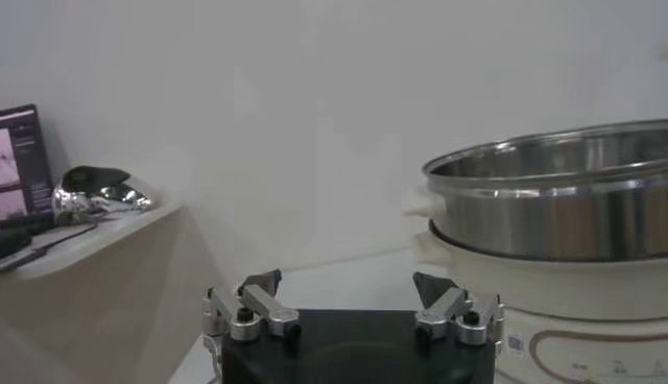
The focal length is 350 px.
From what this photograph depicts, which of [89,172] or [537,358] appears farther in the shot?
[89,172]

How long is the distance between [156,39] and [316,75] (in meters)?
0.346

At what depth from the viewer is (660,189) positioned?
241 mm

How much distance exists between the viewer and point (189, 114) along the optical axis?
0.733m

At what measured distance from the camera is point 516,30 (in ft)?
2.212

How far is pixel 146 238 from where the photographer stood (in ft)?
2.579

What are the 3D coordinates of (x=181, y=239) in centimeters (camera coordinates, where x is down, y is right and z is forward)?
(9.5, -34.9, 78.3)

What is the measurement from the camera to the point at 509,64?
68.6 cm

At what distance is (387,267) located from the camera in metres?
0.678

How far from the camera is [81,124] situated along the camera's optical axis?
29.50 inches

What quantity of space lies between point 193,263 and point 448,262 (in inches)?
24.48

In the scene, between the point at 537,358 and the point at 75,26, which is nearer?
the point at 537,358

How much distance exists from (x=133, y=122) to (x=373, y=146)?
0.522 metres

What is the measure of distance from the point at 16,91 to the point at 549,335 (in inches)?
41.27

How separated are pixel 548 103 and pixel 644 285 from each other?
54.4cm

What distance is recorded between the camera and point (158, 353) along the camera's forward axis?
0.836 meters

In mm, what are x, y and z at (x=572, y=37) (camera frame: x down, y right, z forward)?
(-315, 469, 670)

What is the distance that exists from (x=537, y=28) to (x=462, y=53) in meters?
0.148

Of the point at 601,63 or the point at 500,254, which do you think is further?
the point at 601,63

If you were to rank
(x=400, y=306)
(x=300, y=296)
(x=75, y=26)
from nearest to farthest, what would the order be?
(x=400, y=306) → (x=300, y=296) → (x=75, y=26)

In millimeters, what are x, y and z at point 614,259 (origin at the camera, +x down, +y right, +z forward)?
(46, 211, 256)

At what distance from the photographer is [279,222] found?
2.498ft

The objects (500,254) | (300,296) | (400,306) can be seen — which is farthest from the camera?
(300,296)
